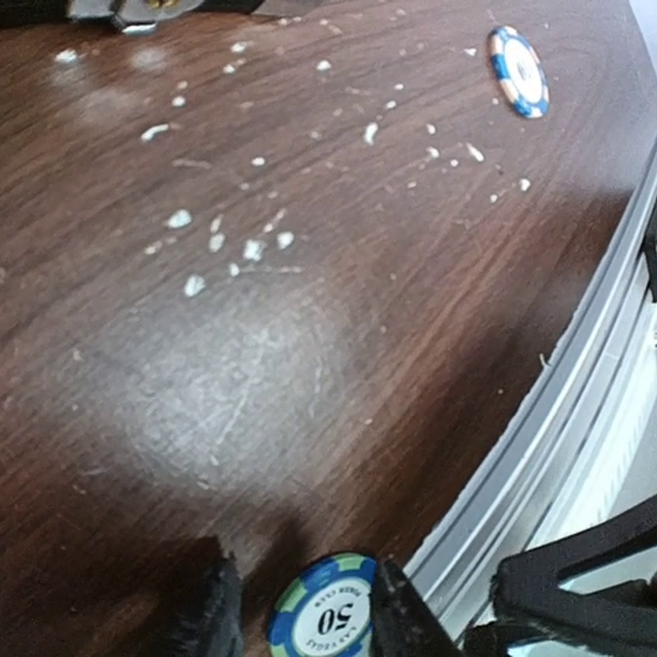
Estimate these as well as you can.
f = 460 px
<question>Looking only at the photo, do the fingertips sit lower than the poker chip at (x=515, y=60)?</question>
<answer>Yes.</answer>
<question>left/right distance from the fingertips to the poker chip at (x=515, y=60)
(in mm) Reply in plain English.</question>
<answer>82 mm right, roughly.</answer>
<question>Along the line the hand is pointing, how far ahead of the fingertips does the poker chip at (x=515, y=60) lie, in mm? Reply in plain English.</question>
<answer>The poker chip at (x=515, y=60): 116 mm.</answer>
